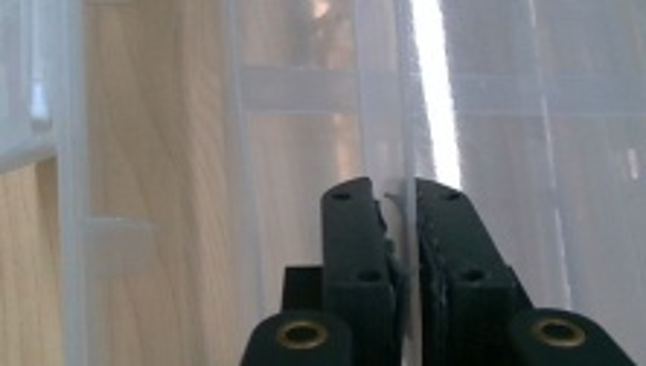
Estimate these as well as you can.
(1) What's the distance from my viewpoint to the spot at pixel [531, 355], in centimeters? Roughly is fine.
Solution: That's 7 cm.
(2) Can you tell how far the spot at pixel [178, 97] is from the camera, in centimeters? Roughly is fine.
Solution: Its depth is about 28 cm.
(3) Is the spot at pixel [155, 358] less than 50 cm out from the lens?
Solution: yes
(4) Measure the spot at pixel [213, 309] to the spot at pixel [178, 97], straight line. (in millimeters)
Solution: Somewhere around 95 mm.
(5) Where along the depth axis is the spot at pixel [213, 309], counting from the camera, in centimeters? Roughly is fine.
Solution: 26 cm.
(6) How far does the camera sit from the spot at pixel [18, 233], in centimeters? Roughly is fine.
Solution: Around 25 cm.
